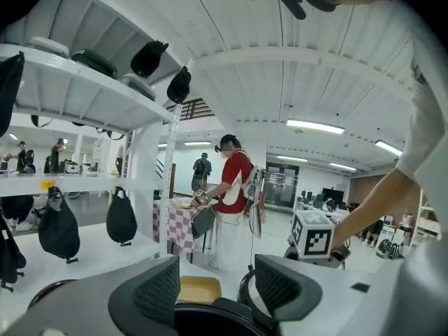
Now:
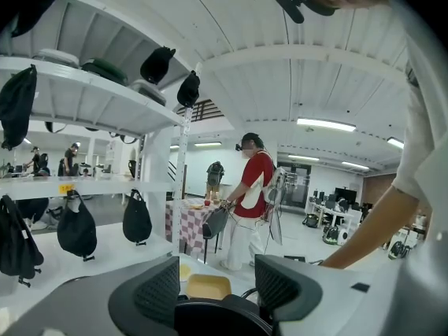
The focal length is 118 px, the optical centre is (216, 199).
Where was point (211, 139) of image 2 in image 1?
[200, 138]
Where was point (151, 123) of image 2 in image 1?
[139, 119]
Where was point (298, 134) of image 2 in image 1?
[287, 136]
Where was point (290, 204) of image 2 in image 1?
[279, 203]
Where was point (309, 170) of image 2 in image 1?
[297, 171]
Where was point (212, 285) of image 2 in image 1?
[202, 286]
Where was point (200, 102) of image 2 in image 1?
[191, 101]
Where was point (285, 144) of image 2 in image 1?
[274, 145]
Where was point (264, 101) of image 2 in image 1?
[255, 101]
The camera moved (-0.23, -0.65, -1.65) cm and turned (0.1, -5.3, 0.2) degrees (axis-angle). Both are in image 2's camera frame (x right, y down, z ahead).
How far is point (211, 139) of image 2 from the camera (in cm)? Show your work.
Match in image 1: (200, 138)
Lens distortion: small
Corrected for the turn = (200, 138) rotated by (-0.1, 5.3, -0.2) degrees = (211, 139)
Parallax in x = 211 - 211 = 0 px, too small to triangulate
Depth by eye ≈ 430.8 cm
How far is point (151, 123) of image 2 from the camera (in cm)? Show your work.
Match in image 1: (139, 119)
Lens distortion: too large to triangulate
Depth by eye ≈ 67.2 cm
